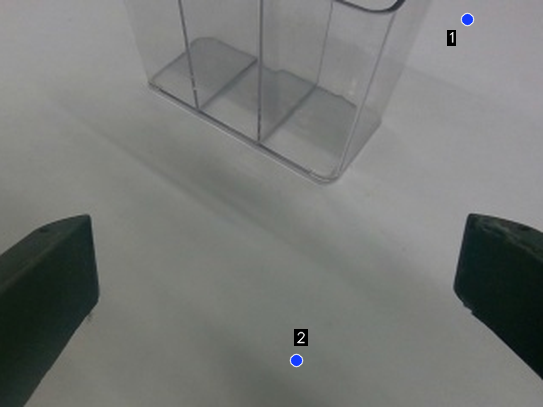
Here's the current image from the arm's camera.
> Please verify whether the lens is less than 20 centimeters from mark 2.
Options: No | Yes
Yes
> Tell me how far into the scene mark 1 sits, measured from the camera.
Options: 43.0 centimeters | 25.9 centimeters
25.9 centimeters
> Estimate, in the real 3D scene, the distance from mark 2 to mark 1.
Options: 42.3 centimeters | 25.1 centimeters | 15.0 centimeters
25.1 centimeters
